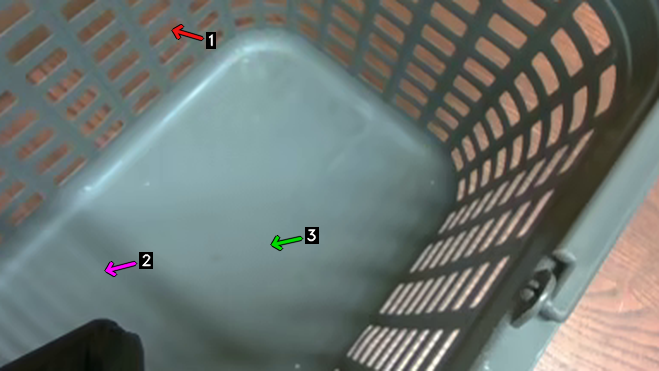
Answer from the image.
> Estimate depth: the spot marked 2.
0.431m
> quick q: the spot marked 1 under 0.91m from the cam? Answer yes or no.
yes
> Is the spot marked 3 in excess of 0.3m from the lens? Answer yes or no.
yes
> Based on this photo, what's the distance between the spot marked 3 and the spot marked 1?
0.175m
